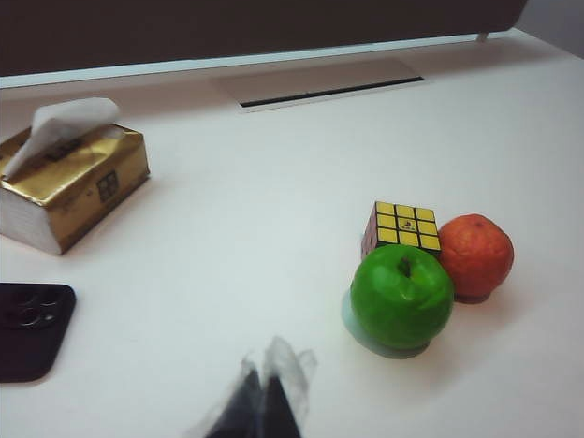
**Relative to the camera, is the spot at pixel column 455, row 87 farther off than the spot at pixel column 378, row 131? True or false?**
true

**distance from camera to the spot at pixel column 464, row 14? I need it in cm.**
roughly 91.6 cm

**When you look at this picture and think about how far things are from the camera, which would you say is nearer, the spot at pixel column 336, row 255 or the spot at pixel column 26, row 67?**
the spot at pixel column 336, row 255

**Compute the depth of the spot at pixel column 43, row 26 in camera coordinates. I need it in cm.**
roughly 55.1 cm

